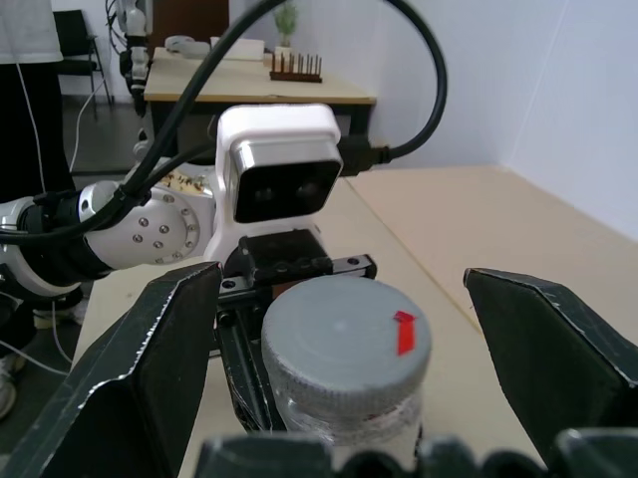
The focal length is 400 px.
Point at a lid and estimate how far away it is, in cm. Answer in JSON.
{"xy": [343, 343], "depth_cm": 9.9}
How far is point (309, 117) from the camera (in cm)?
14.4
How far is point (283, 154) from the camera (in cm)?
13.9
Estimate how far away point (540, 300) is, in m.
0.07
